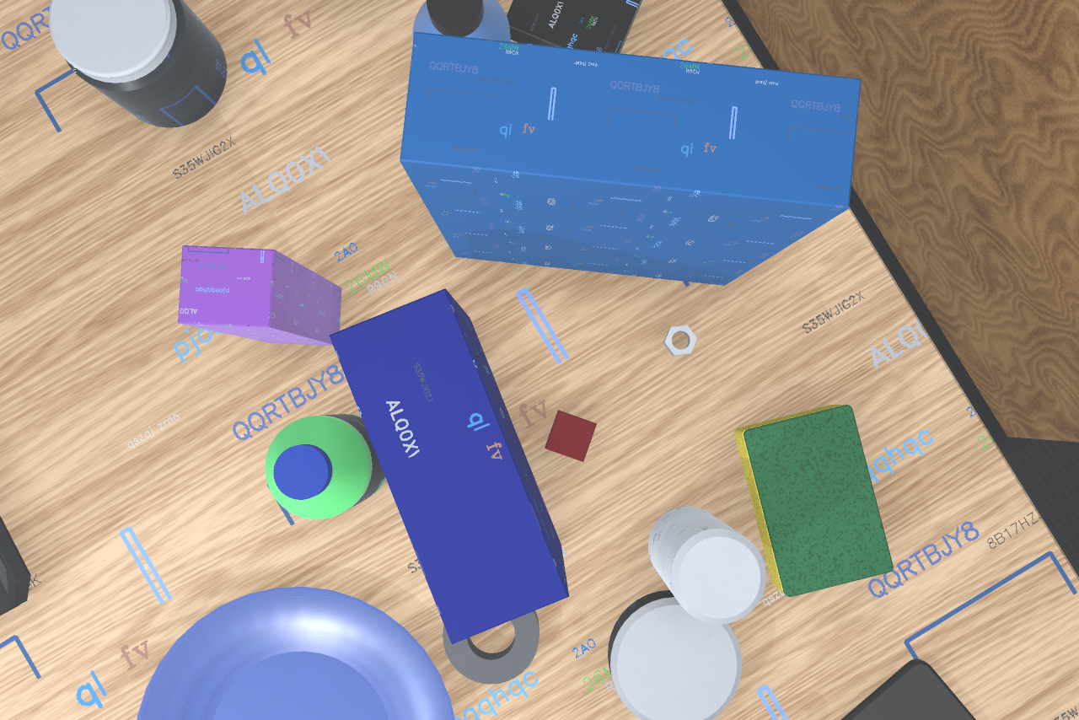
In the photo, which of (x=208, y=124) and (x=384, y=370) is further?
(x=208, y=124)

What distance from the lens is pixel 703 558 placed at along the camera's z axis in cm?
59.5

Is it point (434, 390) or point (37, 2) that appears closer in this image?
point (434, 390)

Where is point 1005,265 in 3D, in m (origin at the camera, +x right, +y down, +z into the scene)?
(0.537, -0.109, 1.242)

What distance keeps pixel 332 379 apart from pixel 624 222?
286mm

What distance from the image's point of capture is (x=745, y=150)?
440mm

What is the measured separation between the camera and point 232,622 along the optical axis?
711 millimetres

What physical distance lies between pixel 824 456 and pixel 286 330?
1.137ft

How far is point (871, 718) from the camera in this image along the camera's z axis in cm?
71.6

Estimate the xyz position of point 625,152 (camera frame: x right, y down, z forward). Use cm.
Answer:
(3.5, -8.5, 44.0)

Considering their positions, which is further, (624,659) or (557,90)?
(624,659)

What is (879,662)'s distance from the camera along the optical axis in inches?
28.56

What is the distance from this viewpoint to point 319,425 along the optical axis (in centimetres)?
62.6

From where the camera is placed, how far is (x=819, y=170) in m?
0.44

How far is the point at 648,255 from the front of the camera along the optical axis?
629 mm

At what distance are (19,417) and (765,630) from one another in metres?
0.53

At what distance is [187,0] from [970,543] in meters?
0.65
